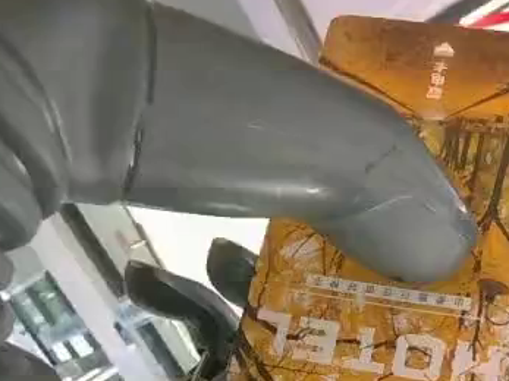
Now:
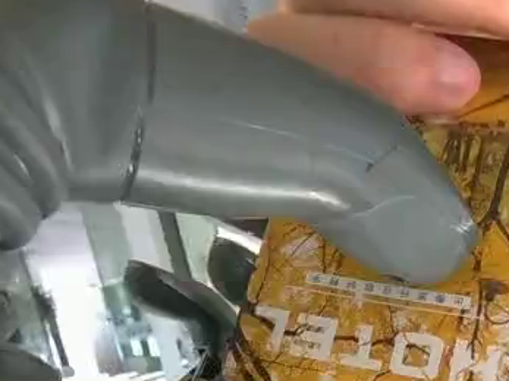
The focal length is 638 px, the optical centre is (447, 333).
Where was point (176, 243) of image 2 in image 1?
[80, 228]
